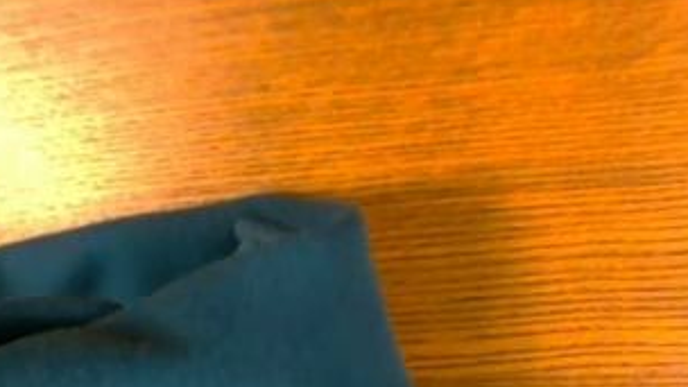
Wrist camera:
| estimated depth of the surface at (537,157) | 20.0 centimeters |
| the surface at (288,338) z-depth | 17.4 centimeters |
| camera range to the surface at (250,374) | 17.3 centimeters |
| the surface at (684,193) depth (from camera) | 19.5 centimeters |
